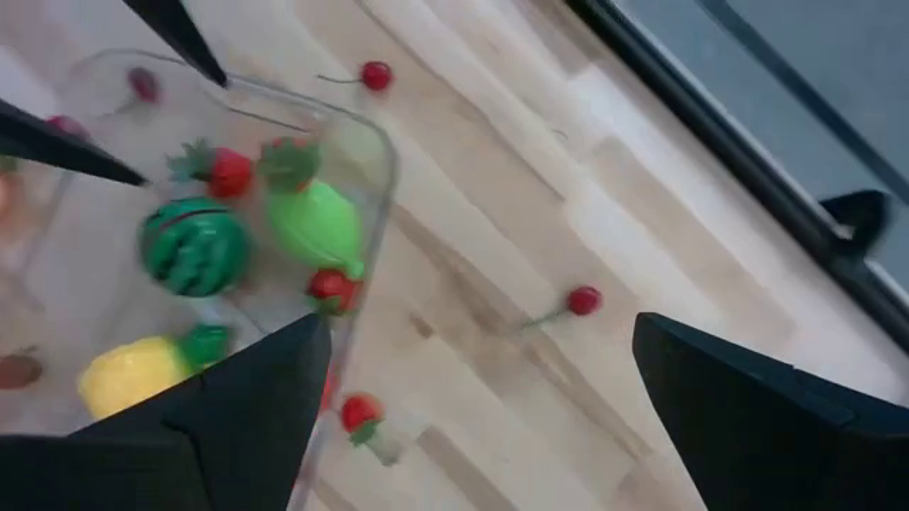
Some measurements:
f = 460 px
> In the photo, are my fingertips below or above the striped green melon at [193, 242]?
below
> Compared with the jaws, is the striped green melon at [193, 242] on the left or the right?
left
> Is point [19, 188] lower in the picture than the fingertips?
no
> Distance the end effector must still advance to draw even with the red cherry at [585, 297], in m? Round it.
0.21 meters
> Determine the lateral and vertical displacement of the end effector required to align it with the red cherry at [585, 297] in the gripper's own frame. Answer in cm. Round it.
9 centimeters right, 9 centimeters down
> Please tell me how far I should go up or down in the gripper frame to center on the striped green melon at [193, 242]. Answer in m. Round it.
0.03 meters down
